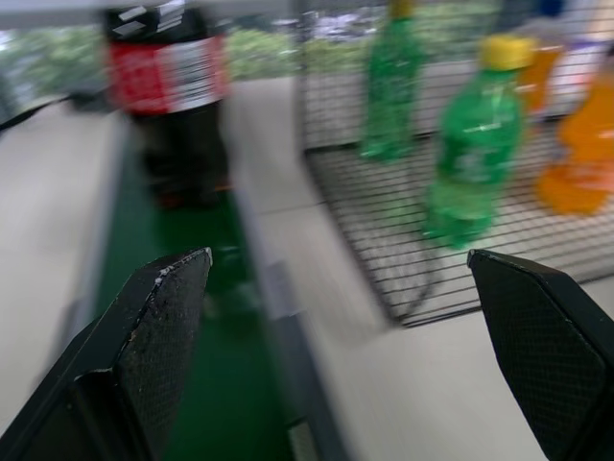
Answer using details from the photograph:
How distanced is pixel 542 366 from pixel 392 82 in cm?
34.7

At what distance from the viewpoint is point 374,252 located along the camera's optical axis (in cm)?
30.7

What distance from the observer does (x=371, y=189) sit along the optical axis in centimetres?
38.2

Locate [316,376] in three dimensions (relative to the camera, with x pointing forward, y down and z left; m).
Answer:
(0.146, 0.055, -0.004)

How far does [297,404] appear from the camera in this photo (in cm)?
13.8

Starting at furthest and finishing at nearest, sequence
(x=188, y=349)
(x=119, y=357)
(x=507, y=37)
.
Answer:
(x=507, y=37), (x=188, y=349), (x=119, y=357)

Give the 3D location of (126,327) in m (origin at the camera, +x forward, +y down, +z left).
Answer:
(0.061, 0.015, 0.029)

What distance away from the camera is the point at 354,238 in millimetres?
321

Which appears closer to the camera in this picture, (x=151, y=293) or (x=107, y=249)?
(x=151, y=293)

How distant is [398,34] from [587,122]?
18.0cm

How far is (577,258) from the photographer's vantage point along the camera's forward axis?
30.2 cm

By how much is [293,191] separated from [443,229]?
0.489 feet

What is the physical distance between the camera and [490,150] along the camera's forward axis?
251 millimetres

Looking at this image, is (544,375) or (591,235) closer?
(544,375)

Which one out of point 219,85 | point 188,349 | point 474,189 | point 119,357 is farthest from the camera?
point 474,189

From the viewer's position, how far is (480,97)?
0.248 metres

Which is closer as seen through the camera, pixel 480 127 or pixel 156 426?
pixel 156 426

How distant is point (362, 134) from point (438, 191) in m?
0.161

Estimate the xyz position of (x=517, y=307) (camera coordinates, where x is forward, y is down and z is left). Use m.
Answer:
(0.078, 0.016, -0.044)

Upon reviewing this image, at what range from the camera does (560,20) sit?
13.95 inches

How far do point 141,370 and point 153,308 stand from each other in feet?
0.034

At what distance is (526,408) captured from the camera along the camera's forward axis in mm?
76
